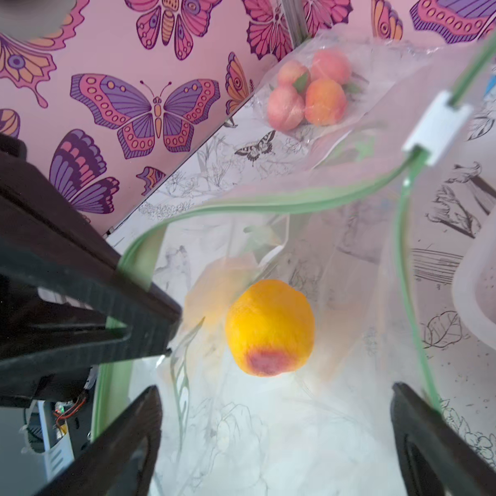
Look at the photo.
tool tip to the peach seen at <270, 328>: 12 cm
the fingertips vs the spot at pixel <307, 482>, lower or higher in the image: higher
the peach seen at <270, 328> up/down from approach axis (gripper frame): down 6 cm
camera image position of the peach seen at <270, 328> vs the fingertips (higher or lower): higher
